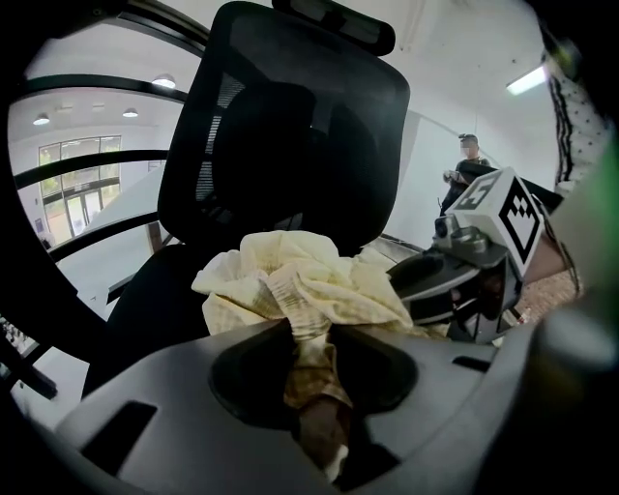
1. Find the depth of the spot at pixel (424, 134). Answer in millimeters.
1559 mm
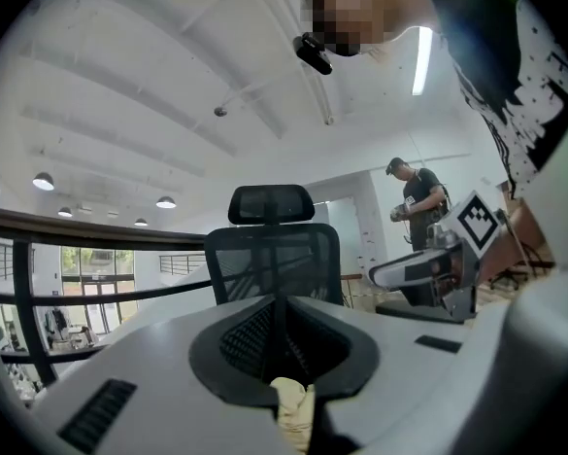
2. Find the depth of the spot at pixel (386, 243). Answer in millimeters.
2149 mm
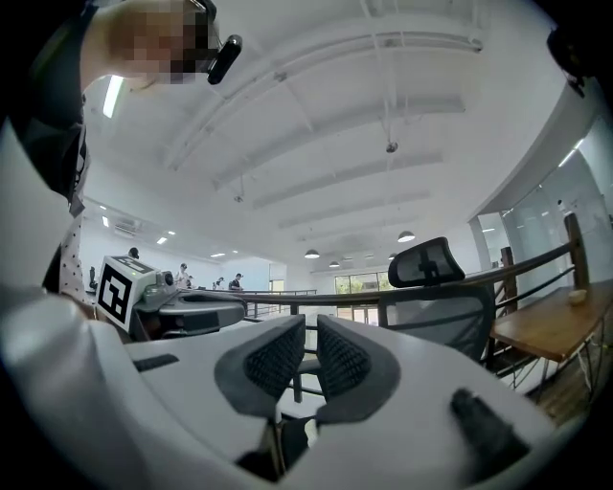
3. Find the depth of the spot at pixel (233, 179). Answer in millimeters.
2974 mm
